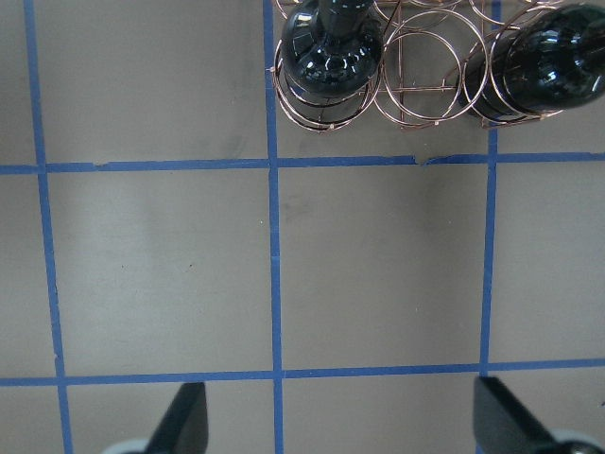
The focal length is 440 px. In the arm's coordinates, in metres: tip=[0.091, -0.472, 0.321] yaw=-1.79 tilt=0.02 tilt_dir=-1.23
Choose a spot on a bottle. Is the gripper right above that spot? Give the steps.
Bottle: pixel (331, 37)
Going straight down, the gripper lands at: (311, 256)
Gap right in the picture ~ 0.009 m
Gap up in the picture ~ 0.164 m
Picture right, in the arm's axes = (cos(yaw), sin(yaw)) = (cos(-1.79), sin(-1.79)) = (-0.217, -0.976)
Picture up, in the arm's axes = (-sin(yaw), cos(yaw)) = (0.976, -0.217)
Move = gap right * picture right + gap up * picture up = 0.009 * (-0.217, -0.976) + 0.164 * (0.976, -0.217) = (0.158, -0.044) m
Target = tip + move = (0.091, -0.472) + (0.158, -0.044) = (0.249, -0.516) m
Length of the move = sqrt(0.158**2 + (-0.044)**2) = 0.164 m
Lined up (within 0.02 m)? 0.164 >= 0.02, so no
